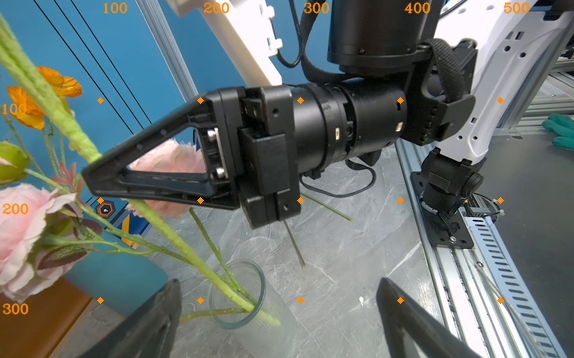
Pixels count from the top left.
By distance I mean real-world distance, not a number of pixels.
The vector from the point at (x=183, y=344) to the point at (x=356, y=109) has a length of 46.9 centimetres.
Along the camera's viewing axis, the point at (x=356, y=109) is 13.6 centimetres out.
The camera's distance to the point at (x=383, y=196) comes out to 51.3 centimetres.
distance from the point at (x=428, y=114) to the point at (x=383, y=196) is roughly 40.0 centimetres
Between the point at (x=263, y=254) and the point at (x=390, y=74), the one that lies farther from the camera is the point at (x=263, y=254).
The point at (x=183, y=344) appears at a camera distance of 37.2 centimetres.
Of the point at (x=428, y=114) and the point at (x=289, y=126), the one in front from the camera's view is the point at (x=289, y=126).
